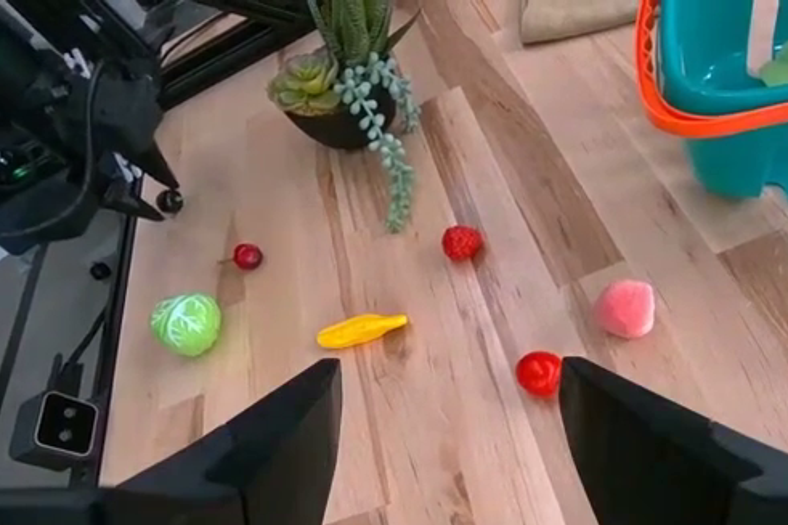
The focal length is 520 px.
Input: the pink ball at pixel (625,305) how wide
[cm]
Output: ~3.0 cm.
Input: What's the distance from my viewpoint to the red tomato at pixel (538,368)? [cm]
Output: ~28.2 cm.
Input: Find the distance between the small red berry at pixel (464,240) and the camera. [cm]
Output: ~34.7 cm.
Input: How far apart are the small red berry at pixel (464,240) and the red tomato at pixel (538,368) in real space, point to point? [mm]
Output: ~105 mm.
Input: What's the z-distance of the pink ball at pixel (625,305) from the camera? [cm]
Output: ~27.2 cm.
